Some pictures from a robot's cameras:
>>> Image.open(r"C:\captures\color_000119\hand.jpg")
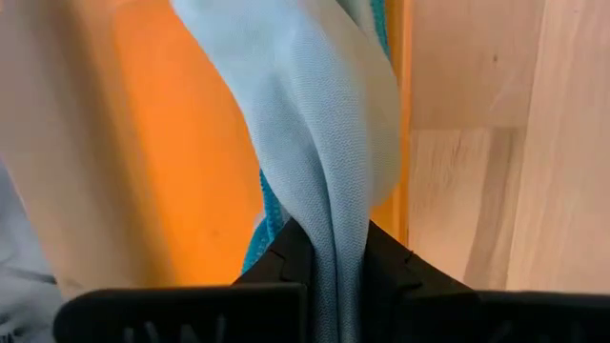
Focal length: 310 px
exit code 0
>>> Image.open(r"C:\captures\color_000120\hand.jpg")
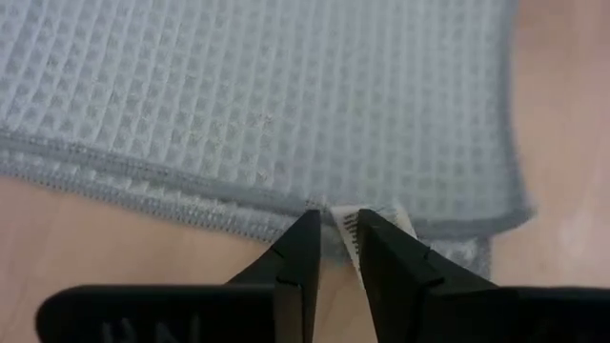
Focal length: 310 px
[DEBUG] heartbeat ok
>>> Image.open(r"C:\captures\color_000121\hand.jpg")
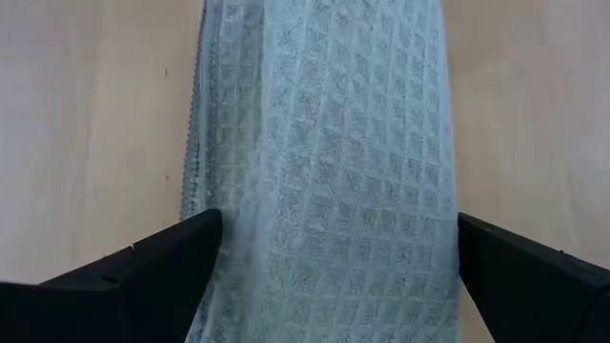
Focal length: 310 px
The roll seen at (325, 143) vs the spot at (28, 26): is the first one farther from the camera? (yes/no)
no

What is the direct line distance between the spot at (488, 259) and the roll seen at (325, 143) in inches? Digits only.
2.2

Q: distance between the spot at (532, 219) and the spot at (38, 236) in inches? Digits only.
8.1

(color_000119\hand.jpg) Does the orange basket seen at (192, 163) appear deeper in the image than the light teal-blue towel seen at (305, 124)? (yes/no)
yes

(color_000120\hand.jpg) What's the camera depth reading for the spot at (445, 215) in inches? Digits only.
4.7

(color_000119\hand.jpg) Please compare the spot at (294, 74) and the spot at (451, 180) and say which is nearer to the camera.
spot at (294, 74)

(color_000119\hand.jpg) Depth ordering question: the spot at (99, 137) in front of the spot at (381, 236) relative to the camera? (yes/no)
no

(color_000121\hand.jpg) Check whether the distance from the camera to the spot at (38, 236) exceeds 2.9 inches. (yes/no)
yes

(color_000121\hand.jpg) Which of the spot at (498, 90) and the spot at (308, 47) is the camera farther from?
spot at (498, 90)

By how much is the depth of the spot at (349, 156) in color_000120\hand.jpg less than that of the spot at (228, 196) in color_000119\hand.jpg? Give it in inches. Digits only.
2.4

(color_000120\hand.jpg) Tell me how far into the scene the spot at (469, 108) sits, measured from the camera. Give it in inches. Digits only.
5.2

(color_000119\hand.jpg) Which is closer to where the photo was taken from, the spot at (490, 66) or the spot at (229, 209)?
spot at (490, 66)

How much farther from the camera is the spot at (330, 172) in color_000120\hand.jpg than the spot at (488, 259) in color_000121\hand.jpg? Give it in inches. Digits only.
1.4

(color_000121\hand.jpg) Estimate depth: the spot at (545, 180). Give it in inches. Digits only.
4.5

